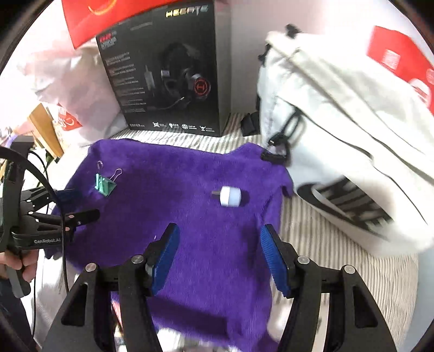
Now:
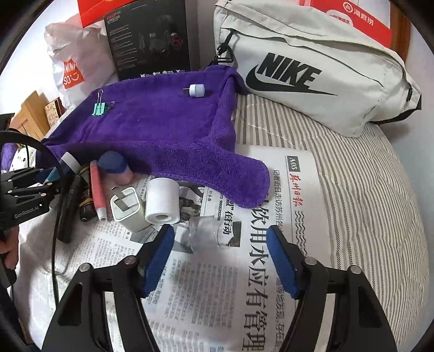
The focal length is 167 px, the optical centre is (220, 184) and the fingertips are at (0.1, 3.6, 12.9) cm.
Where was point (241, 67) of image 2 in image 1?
[296, 172]
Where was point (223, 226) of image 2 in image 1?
out of view
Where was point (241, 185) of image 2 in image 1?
out of view
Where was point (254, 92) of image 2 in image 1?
[303, 200]
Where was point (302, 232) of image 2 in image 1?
out of view
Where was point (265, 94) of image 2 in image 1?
[316, 209]
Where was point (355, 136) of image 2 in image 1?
[384, 258]
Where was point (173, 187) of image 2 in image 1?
out of view
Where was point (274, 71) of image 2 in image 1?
[339, 198]
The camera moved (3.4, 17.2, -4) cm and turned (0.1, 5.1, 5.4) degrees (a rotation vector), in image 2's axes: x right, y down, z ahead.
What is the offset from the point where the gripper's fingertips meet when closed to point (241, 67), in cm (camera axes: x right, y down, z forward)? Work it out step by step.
Same point in image 1: (296, 172)
Lens distortion: too large to triangulate
Estimated depth ≈ 22.3 cm
Right of the camera ≈ 3.4 cm
Down from the camera ≈ -19.2 cm
Offset = (right, down, depth) - fingertips = (3.4, -19.2, 22.3) - (0.1, 3.6, 12.9) = (3.3, -22.8, 9.4) cm
Between the fingers? no
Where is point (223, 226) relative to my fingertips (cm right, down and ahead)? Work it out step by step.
Same point in image 1: out of view, so can't triangulate
Estimated depth ≈ 13.5 cm
Right of the camera = (x - centre x) * depth / focal length = (223 - 220) * 13.5 / 167 = 0.2 cm
Down from the camera = (y - centre y) * depth / focal length = (226 - 184) * 13.5 / 167 = 3.4 cm
Offset = (right, down, depth) - fingertips = (0.2, 3.4, 13.5) - (0.1, 3.6, 12.9) = (0.1, -0.2, 0.6) cm
Between the fingers? maybe
